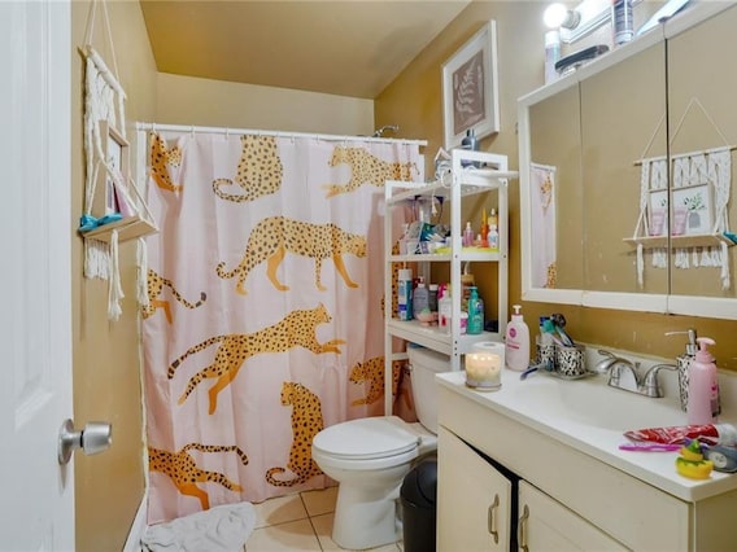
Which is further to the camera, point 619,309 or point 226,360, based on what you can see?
point 226,360

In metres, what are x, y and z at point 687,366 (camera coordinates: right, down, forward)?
(0.77, 0.22, 1.05)

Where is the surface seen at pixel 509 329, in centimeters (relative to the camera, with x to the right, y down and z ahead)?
(48, 18, 151)

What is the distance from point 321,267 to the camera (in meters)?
2.30

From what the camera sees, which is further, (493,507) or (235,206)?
(235,206)

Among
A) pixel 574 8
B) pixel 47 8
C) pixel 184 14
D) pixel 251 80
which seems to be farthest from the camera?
pixel 251 80

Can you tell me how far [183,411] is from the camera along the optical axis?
2097 mm

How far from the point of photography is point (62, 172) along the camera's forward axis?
68cm

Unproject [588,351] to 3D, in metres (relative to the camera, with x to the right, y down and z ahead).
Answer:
(0.71, 0.24, 1.41)

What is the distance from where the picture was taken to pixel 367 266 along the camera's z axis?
7.81 ft

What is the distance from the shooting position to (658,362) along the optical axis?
3.93ft

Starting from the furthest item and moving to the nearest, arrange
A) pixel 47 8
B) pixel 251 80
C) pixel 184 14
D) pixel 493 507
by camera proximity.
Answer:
pixel 251 80 → pixel 184 14 → pixel 493 507 → pixel 47 8

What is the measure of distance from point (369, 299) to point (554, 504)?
154cm

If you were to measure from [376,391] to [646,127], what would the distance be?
69.5 inches

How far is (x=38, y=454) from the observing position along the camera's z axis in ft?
1.85

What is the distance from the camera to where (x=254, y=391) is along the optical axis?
7.19 ft

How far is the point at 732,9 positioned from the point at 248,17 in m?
1.90

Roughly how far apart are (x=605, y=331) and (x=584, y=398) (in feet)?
0.84

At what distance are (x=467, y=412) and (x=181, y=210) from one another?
1.60 metres

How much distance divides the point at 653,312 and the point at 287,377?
166cm

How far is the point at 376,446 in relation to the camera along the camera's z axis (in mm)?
1756

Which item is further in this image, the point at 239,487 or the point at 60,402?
the point at 239,487

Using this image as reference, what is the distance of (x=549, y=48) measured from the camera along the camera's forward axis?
4.92ft
